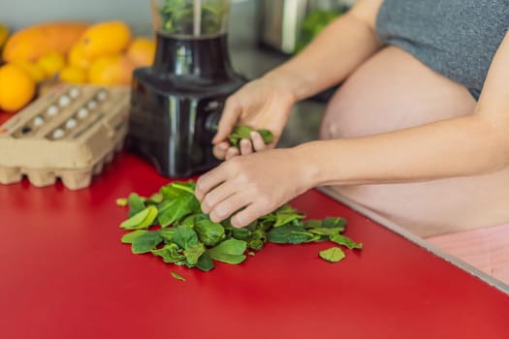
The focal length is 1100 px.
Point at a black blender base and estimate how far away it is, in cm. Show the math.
Position in the image: (180, 104)
Endpoints: (161, 173), (200, 38)
Span in the image = √((200 − 161)² + (173 − 38)²) = 141 px
True span ≈ 21.4 cm
Depth = focal length × true span / span in the image = 1100 × 21.4 / 141 = 167.0 cm
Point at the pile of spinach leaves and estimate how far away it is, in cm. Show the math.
Position in the image: (218, 240)
Endpoints: (121, 223), (362, 244)
Span in the image = √((362 − 121)² + (244 − 223)²) = 242 px
True span ≈ 32.4 cm
Depth = focal length × true span / span in the image = 1100 × 32.4 / 242 = 147.3 cm
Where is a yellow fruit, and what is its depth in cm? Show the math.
Position in the image: (105, 39)
Endpoints: (82, 46), (130, 31)
Span in the image = √((130 − 82)² + (46 − 31)²) = 50 px
True span ≈ 8.6 cm
Depth = focal length × true span / span in the image = 1100 × 8.6 / 50 = 189.2 cm
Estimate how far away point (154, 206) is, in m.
1.51
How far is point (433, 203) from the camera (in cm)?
158.9
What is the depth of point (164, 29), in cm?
171.6
